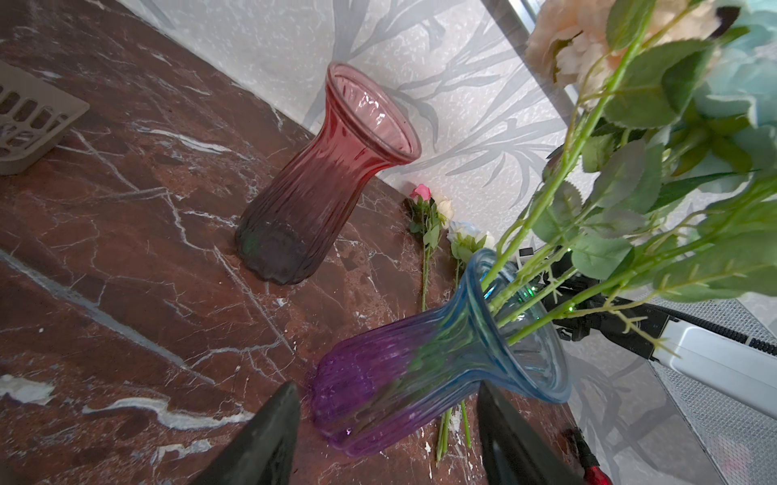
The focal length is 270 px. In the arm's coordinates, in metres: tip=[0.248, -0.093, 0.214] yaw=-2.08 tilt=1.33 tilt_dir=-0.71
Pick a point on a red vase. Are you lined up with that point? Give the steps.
Red vase: at (292, 221)
Spot straight below the gripper: (205, 475)
Error right in the picture ≈ -0.022 m, after correcting for the viewing angle (in raw pixels, the point is right of the landing spot)
Error up in the picture ≈ 0.173 m
Picture right, in the arm's axes = (cos(yaw), sin(yaw)) = (cos(-2.08), sin(-2.08)) = (-0.487, -0.873)
Picture up, in the arm's axes = (-sin(yaw), cos(yaw)) = (0.873, -0.487)
Move = error right · picture right + error up · picture up = -0.022 · (-0.487, -0.873) + 0.173 · (0.873, -0.487) = (0.162, -0.065) m
Goal = tip + move = (0.248, -0.093) + (0.162, -0.065) = (0.410, -0.158) m
Length of the move = √(0.162² + (-0.065)²) = 0.175 m
Lined up (within 0.02 m)? 0.175 ≥ 0.02, so no
